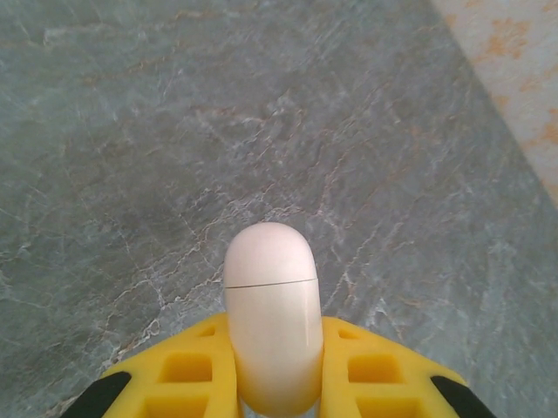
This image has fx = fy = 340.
(1) farther from camera: the spot at x=488, y=351 or the white case seen at x=271, y=323?
Solution: The spot at x=488, y=351.
(2) which is deeper the spot at x=294, y=312 or the spot at x=198, y=149
Solution: The spot at x=198, y=149.
(3) So how far is the spot at x=198, y=149 from the white case seen at x=271, y=323?
Solution: Approximately 0.150 meters.
